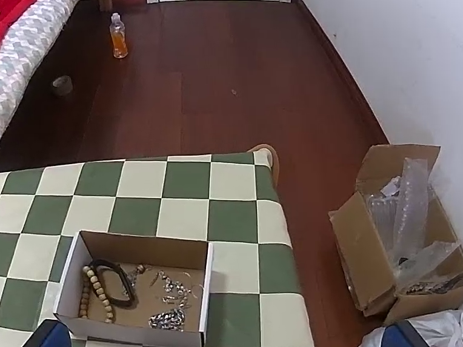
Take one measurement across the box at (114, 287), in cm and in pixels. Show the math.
Physical span ~ 19.5 cm
Opposite edges: (62, 283), (208, 296)
Span in the image = sqrt((208 - 62)**2 + (296 - 283)**2) = 147 px
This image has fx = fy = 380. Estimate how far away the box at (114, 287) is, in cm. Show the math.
Distance = focal length * physical span / span in the image = 380 * 19.5 / 147 = 50.4 cm
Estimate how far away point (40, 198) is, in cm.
59.1
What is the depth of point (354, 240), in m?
0.933
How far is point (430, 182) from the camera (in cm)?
97.1
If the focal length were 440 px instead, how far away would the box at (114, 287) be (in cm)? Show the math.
Distance = focal length * physical span / span in the image = 440 * 19.5 / 147 = 58.4 cm
